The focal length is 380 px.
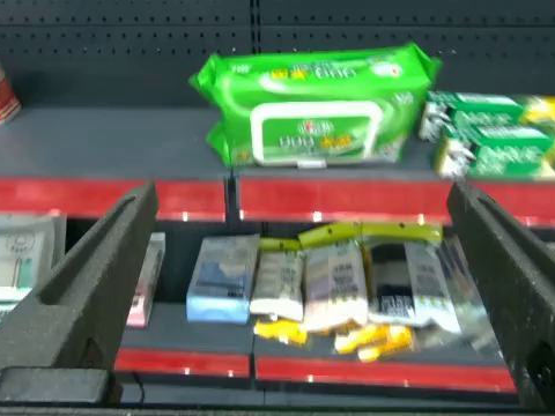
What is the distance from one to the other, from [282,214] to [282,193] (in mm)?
23

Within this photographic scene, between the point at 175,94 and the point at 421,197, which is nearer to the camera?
the point at 421,197

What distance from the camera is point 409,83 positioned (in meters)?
0.324

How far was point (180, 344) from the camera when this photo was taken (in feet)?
2.338

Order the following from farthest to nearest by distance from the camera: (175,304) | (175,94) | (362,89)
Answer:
(175,304) > (175,94) > (362,89)

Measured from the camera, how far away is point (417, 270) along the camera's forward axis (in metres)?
0.698

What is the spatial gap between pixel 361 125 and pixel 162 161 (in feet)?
0.704

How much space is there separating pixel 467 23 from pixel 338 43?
195mm

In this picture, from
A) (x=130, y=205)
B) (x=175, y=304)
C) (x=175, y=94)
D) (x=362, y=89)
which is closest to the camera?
(x=130, y=205)

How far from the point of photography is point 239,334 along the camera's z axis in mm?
723

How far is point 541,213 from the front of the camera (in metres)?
0.392

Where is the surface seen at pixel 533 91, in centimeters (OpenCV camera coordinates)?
(36.1, -16.4, 54.0)

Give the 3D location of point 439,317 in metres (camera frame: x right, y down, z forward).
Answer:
(0.270, 0.183, 0.637)

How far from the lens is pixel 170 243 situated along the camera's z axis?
0.874m

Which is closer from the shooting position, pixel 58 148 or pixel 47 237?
pixel 58 148

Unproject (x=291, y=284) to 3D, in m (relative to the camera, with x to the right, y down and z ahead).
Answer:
(0.027, 0.153, 0.758)

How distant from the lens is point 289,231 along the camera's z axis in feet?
2.967

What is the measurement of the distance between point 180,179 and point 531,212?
0.361 metres

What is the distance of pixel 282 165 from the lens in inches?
15.38

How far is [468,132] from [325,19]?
32.4 cm

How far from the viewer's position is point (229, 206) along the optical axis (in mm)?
402

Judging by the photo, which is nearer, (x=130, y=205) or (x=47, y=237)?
(x=130, y=205)

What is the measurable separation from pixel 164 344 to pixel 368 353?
0.375 metres
